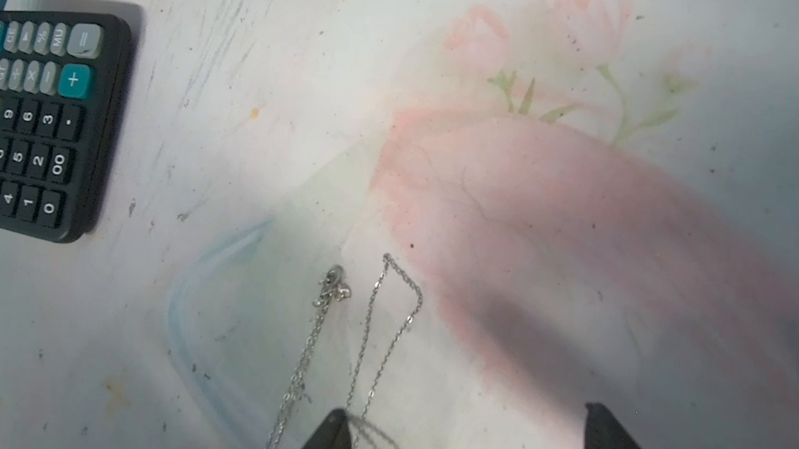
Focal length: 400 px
The sideways direction that takes the gripper away from the black calculator at column 11, row 89 is right.
best vertical move in the frame to get closer to the black calculator at column 11, row 89: up
